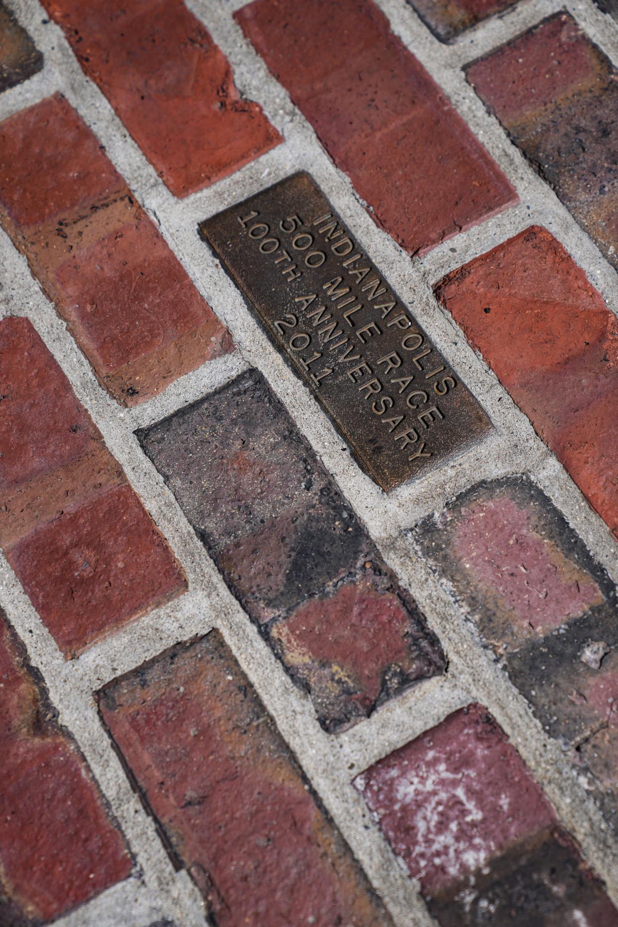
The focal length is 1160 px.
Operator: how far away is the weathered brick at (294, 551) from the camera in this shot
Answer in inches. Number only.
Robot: 25.2
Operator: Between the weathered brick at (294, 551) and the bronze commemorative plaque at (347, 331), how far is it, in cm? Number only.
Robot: 13.0
